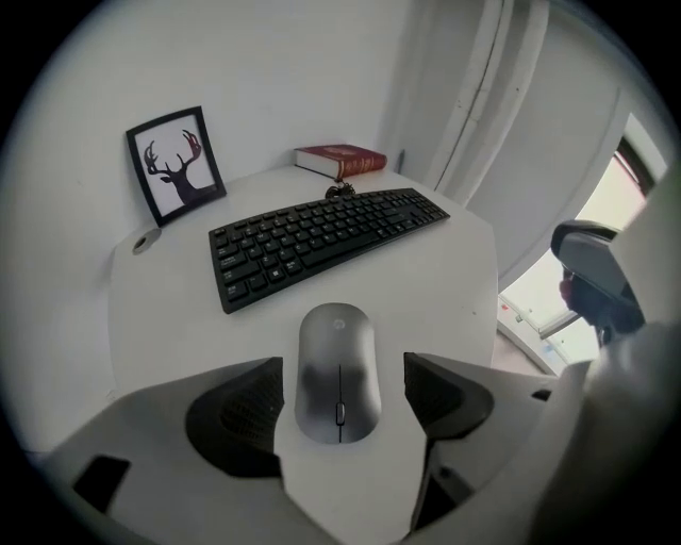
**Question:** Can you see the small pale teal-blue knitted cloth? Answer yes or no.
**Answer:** no

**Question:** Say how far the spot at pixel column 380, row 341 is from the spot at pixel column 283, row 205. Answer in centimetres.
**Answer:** 26.0 centimeters

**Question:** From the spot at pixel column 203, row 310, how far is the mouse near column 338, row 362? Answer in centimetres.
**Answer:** 14.1 centimeters

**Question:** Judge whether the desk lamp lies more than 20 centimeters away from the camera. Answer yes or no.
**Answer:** not visible

